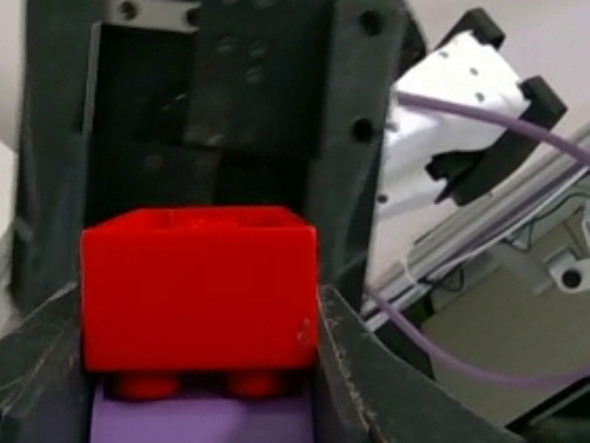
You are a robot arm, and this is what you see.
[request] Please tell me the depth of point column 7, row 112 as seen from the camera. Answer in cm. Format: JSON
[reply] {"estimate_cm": 82.9}
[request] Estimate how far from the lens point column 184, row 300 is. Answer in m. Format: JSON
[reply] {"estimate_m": 0.110}
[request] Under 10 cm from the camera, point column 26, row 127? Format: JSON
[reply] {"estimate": false}
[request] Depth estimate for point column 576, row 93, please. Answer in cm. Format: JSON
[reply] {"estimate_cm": 81.9}
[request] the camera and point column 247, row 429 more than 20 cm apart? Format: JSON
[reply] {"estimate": false}
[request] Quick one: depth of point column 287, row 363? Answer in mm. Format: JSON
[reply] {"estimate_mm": 113}
